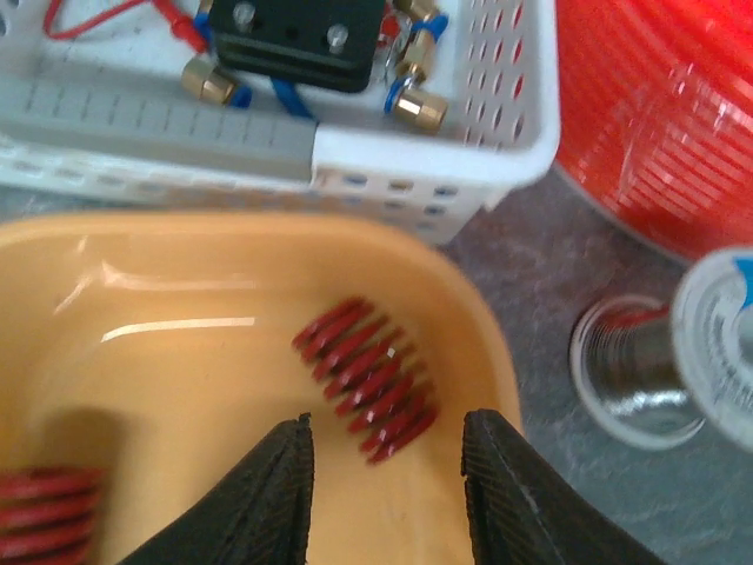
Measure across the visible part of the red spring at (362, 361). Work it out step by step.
Real span ≈ 5.1 cm
Endpoints: (328, 310), (414, 438)
Span in pixels = √((414 − 328)² + (438 − 310)²) = 154 px
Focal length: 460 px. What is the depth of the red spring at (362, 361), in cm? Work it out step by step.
Depth = focal length × real span / span in pixels = 460 × 5.1 / 154 = 15.2 cm
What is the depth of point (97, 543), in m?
0.149
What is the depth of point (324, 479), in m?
0.164
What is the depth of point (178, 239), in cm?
12.2
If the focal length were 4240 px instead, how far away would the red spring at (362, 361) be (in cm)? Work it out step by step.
Depth = focal length × real span / span in pixels = 4240 × 5.1 / 154 = 140.4 cm
